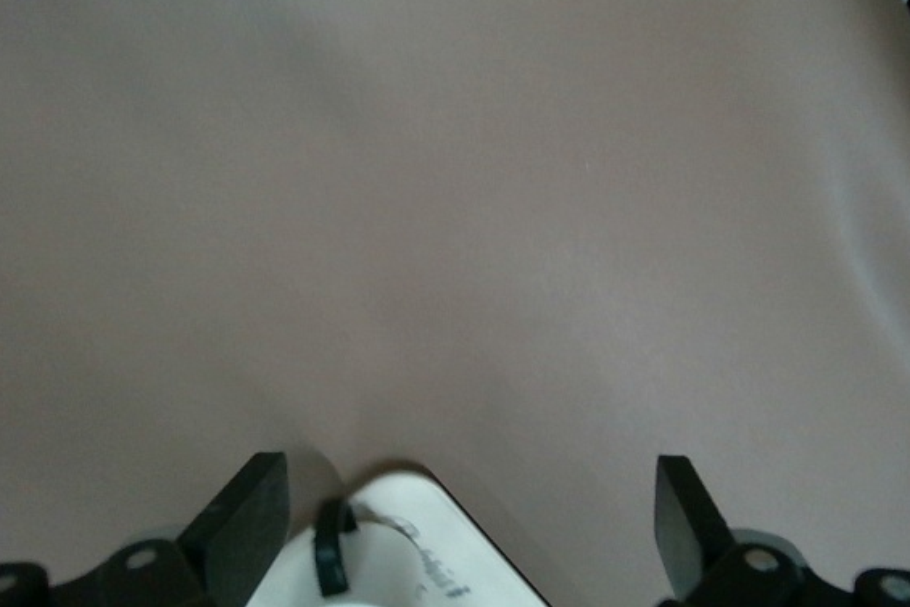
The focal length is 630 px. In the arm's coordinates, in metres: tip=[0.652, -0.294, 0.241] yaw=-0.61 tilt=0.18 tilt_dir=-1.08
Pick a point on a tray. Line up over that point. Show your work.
Tray: pixel (426, 554)
Where the gripper would land: (435, 287)
Gap right in the picture ≈ -0.015 m
Gap up in the picture ≈ -0.191 m
Picture right, in the arm's axes = (cos(yaw), sin(yaw)) = (cos(-0.61), sin(-0.61)) = (0.820, -0.573)
Picture up, in the arm's axes = (-sin(yaw), cos(yaw)) = (0.573, 0.820)
Move = gap right * picture right + gap up * picture up = -0.015 * (0.820, -0.573) + (-0.191) * (0.573, 0.820) = (-0.122, -0.148) m
New position = tip + move = (0.652, -0.294) + (-0.122, -0.148) = (0.530, -0.442) m
Distance to move = sqrt((-0.122)^2 + (-0.148)^2) = 0.192 m
Lined up before the move (within 0.02 m)? 0.192 >= 0.02, so no
